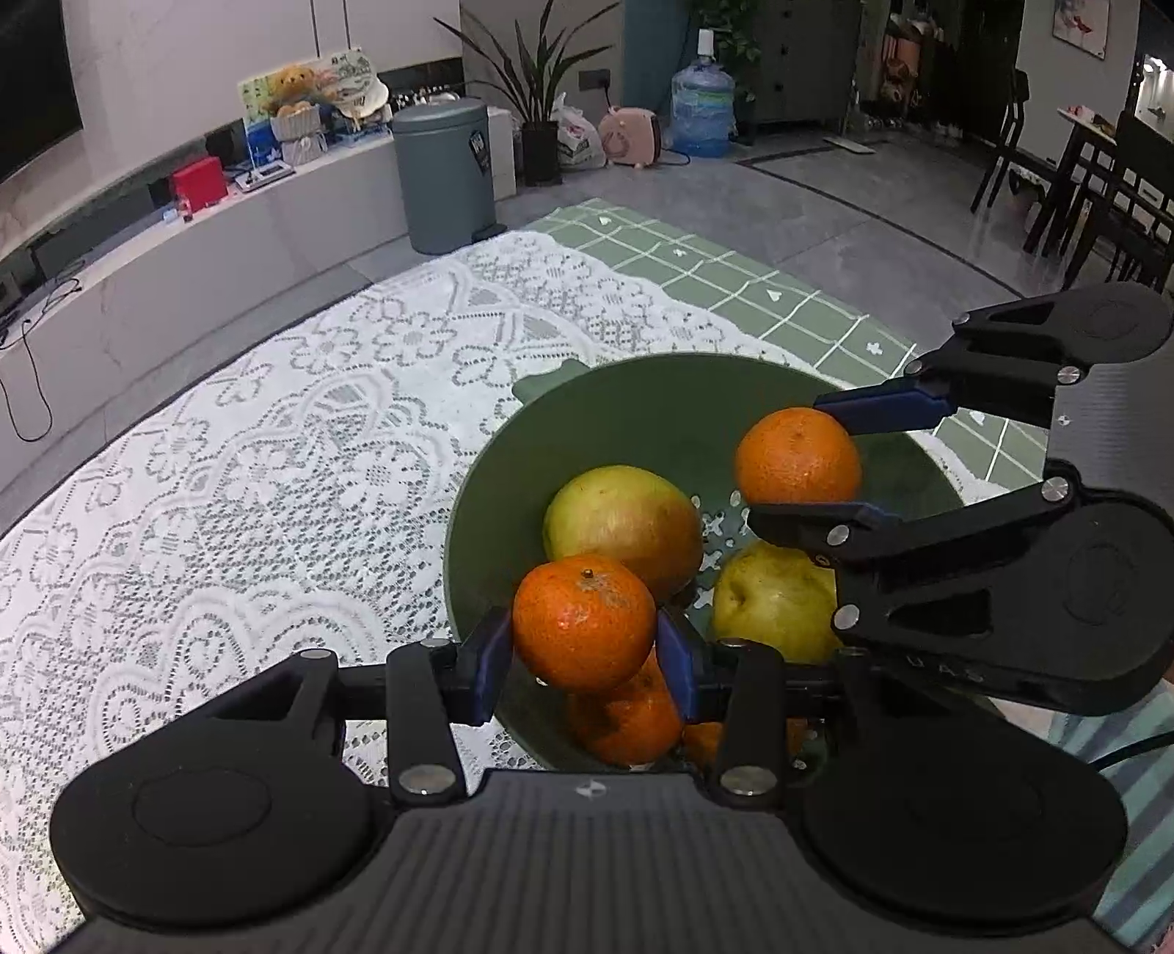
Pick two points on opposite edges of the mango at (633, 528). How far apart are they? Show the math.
True size ≈ 6.5 cm
Edges: (553, 497), (702, 555)
Size in pixels = sqrt((702 - 553)^2 + (555 - 497)^2) = 160 px
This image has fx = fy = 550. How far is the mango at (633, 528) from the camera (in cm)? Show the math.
Depth = focal length * true size / size in pixels = 550 * 6.5 / 160 = 22.3 cm
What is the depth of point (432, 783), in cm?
6.0
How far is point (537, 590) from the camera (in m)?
0.146
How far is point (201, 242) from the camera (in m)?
0.984
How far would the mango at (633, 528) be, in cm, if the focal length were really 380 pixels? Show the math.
Depth = focal length * true size / size in pixels = 380 * 6.5 / 160 = 15.4 cm
